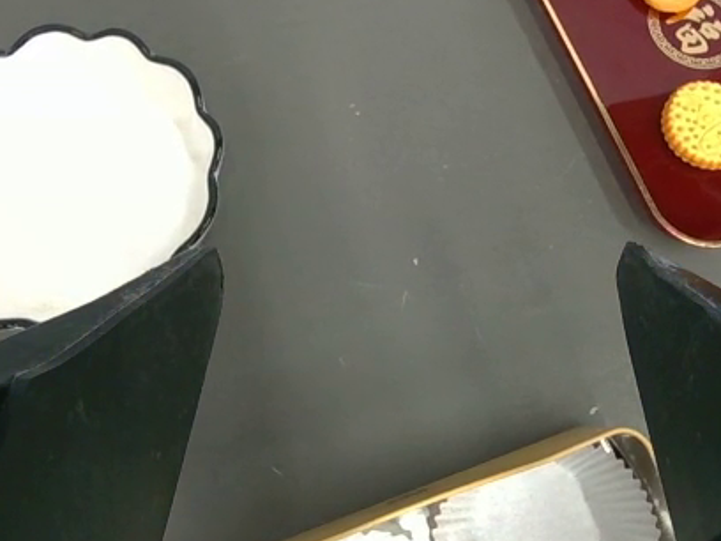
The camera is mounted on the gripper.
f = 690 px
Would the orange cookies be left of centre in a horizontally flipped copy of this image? Yes.
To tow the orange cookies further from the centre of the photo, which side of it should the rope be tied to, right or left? Right.
